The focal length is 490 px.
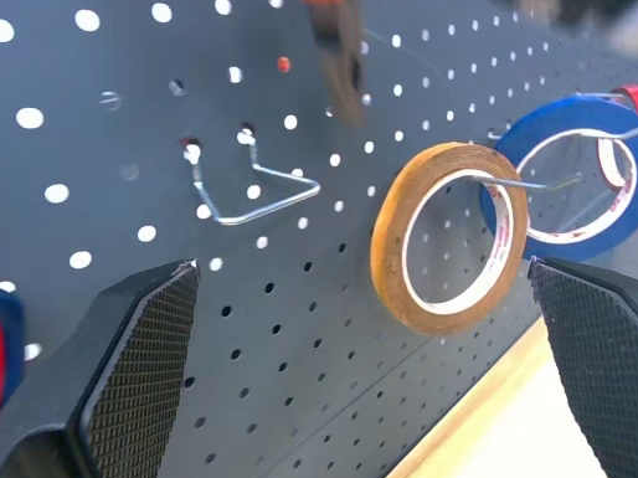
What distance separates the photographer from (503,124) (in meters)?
0.31

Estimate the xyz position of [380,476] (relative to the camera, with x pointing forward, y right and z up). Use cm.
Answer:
(35.6, 4.5, -17.2)

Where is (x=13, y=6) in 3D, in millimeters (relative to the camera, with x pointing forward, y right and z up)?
(133, -84, 64)

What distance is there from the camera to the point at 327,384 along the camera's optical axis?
0.28 metres

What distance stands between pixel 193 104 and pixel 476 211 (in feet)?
0.69

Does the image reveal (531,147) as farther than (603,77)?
No

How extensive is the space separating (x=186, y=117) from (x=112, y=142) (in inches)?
1.06

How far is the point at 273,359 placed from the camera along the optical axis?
245 mm

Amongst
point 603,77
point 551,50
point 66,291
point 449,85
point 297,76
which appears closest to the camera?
point 66,291

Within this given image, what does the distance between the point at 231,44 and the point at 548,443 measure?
0.36 metres

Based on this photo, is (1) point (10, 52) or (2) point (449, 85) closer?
(1) point (10, 52)

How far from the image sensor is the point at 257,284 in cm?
22.0

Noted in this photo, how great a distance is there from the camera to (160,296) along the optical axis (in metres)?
0.08

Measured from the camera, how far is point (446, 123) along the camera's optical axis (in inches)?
10.71

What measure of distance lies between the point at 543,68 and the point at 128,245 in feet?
0.96

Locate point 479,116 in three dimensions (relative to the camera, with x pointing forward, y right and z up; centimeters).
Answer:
(29.1, 9.7, 7.4)

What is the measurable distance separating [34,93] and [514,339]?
43.5cm

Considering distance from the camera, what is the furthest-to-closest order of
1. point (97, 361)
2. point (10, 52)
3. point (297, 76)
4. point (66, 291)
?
1. point (297, 76)
2. point (66, 291)
3. point (10, 52)
4. point (97, 361)

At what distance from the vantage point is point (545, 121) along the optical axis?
0.28 meters

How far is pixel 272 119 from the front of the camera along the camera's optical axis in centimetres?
19.6

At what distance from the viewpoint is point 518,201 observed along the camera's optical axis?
0.29 metres

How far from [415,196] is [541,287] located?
5.57 inches

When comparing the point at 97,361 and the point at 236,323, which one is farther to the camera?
the point at 236,323
